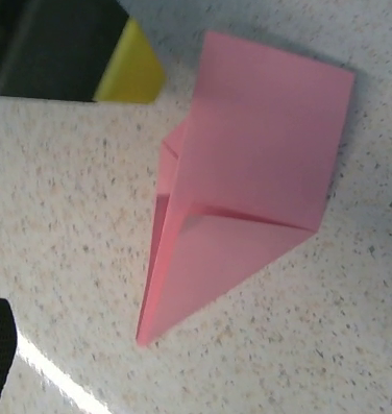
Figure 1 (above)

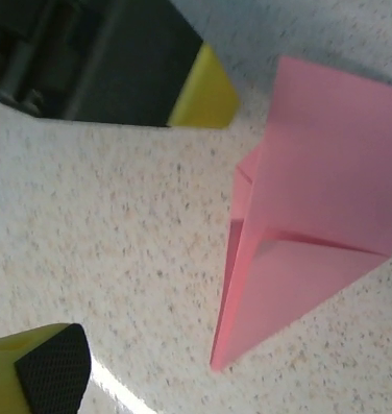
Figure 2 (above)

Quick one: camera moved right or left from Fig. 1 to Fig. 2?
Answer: left
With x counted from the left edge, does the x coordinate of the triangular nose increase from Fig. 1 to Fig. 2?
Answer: yes
